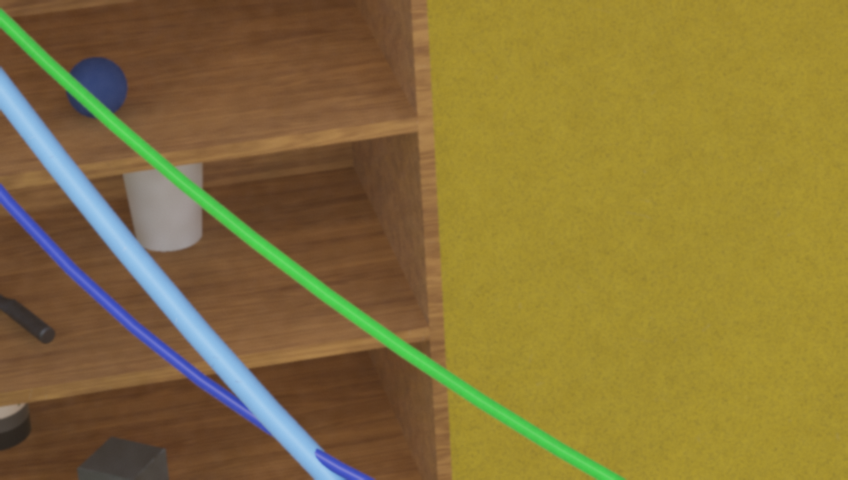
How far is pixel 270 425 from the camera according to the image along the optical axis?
25.97 inches

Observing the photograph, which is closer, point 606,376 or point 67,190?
point 67,190

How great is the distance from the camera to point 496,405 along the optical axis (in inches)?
24.24

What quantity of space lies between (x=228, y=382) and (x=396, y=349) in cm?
5.5

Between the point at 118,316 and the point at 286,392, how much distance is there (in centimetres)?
143.4

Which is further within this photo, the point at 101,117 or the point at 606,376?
the point at 606,376

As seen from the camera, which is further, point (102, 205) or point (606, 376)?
point (606, 376)

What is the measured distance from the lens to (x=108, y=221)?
2.188 feet

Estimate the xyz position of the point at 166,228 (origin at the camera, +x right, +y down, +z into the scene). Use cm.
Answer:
(-18.2, -0.8, 197.8)

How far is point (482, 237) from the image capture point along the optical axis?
300.3 cm

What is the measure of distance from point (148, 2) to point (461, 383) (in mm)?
1403

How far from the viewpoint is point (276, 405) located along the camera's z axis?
2.169 feet

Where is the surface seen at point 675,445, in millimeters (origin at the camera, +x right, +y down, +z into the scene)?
(234, 192, 2615)

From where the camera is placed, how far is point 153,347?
0.676 metres

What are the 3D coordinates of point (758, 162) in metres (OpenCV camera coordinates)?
(0.373, -0.086, 3.129)

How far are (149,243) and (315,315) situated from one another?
161 mm

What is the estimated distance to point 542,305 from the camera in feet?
9.397

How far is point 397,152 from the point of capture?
6.217 feet

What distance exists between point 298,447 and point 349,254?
1313 millimetres

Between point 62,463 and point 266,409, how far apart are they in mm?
1400

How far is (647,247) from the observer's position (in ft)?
9.725
